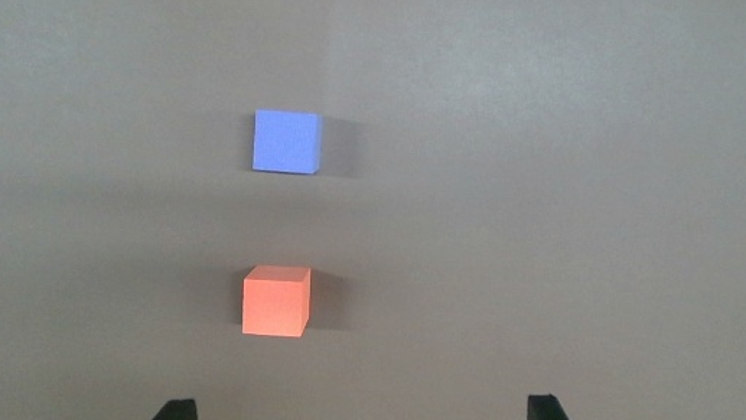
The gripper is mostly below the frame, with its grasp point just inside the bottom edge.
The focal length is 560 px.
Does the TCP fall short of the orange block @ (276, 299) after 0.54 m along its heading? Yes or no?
no
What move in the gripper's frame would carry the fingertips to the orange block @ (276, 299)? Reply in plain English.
Measured from the fingertips in the end effector's frame, the orange block @ (276, 299) lies 0.115 m left, 0.090 m down and 0.415 m forward.
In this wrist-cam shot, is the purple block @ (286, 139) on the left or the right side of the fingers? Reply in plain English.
It's left for the purple block @ (286, 139).
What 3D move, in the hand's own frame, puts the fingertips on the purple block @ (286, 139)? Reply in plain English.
Move 0.099 m left, 0.077 m up and 0.406 m forward.
